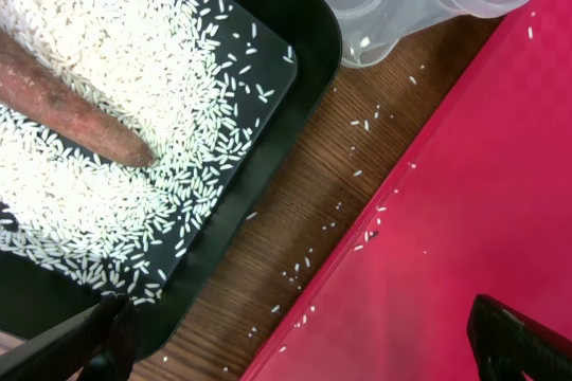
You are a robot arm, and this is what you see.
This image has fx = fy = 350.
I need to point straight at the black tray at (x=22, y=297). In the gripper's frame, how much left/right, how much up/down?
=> Left 12.7 centimetres, then down 3.9 centimetres.
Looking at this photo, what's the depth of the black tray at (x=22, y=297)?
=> 15.4 centimetres.
